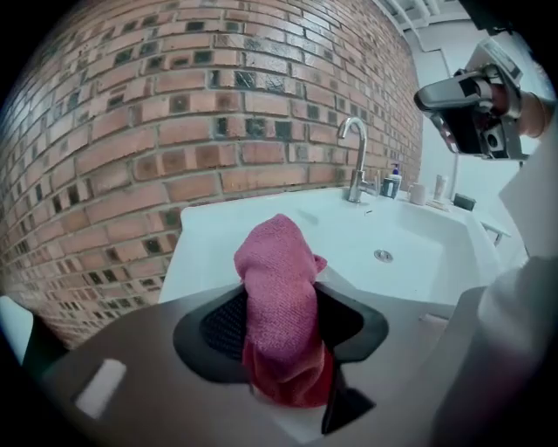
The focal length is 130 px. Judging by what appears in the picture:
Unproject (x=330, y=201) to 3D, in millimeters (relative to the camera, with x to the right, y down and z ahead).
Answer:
(164, -67, 418)

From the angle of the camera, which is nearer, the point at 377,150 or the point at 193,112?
the point at 193,112

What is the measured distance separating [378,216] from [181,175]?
0.60 meters

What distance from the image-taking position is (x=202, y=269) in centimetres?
17.8

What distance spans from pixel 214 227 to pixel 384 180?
69.9 cm

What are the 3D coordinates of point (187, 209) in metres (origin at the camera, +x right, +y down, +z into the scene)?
(-0.212, -0.028, 0.265)

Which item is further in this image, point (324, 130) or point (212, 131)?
point (324, 130)

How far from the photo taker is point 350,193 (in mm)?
414

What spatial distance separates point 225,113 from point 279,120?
0.13 meters

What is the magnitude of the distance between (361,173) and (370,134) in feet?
0.86

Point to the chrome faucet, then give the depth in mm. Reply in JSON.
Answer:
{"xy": [355, 184], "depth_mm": 395}

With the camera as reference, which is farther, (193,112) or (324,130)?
(324,130)

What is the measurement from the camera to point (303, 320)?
7.7cm

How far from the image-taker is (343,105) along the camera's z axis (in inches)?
13.18

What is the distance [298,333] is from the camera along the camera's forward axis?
0.243 feet

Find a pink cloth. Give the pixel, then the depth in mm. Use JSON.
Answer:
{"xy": [277, 297], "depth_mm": 76}

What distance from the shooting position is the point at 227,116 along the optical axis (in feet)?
0.76

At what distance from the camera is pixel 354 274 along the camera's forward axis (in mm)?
287

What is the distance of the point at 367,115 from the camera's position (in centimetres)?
39.3
